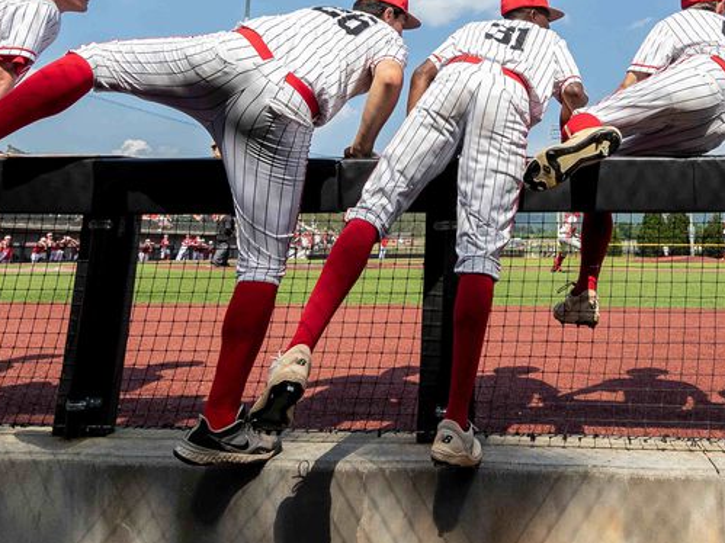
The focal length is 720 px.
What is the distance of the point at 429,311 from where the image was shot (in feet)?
7.18

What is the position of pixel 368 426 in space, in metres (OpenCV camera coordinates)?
(0.07, 0.81, 3.92)

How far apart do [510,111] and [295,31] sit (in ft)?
2.50

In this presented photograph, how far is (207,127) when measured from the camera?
252 cm

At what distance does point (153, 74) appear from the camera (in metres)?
2.32

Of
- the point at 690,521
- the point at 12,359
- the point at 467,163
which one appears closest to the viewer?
the point at 690,521

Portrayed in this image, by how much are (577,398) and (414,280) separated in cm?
1449

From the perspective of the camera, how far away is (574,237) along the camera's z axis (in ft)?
25.0

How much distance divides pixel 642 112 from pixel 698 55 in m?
0.69

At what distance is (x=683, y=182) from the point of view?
205cm

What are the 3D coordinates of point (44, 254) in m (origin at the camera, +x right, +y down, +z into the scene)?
(-11.68, -0.74, 30.34)

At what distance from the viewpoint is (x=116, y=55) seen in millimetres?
2352

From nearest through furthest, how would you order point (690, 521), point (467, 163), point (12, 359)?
point (690, 521), point (467, 163), point (12, 359)

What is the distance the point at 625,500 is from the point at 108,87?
198cm

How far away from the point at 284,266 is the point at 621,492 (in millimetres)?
1148

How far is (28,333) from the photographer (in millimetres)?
9243

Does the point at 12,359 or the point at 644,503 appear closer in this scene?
the point at 644,503

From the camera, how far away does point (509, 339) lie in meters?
8.21

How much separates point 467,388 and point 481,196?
1.81ft

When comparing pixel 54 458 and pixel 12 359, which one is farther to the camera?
pixel 12 359

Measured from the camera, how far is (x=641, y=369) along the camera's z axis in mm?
5703

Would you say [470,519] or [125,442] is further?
[125,442]

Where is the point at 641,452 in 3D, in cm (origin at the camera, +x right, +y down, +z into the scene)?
(80, 52, 196)
